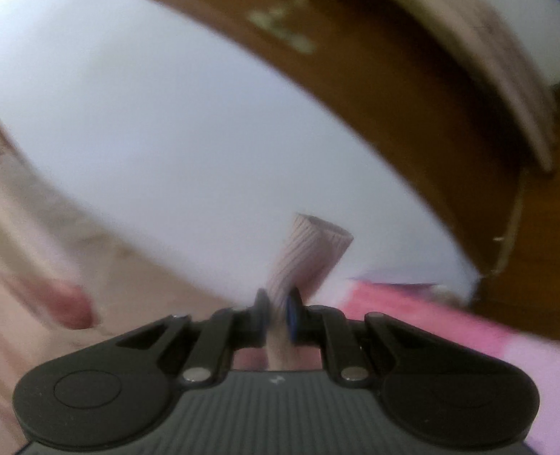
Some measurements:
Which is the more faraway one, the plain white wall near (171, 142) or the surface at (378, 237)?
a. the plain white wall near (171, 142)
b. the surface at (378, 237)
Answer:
b
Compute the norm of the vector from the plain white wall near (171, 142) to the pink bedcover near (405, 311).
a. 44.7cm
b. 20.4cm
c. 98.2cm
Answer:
a
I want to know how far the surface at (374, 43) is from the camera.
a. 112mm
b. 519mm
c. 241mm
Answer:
b
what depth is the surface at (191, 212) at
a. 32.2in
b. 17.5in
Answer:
b
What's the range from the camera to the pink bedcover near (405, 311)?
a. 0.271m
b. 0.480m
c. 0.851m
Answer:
a
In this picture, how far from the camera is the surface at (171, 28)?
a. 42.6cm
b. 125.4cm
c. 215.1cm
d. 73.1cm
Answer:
a
